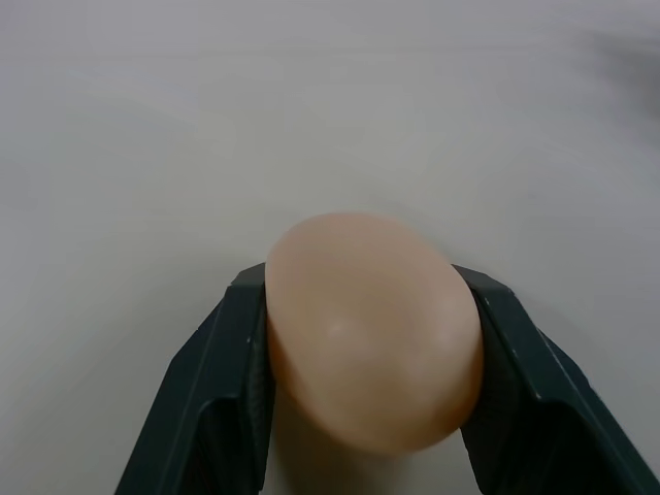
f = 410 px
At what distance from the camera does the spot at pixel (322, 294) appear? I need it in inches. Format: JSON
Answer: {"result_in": 2.7}
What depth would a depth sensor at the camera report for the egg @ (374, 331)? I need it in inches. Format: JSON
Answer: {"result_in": 2.5}
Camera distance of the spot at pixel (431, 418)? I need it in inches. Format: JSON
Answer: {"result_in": 2.5}
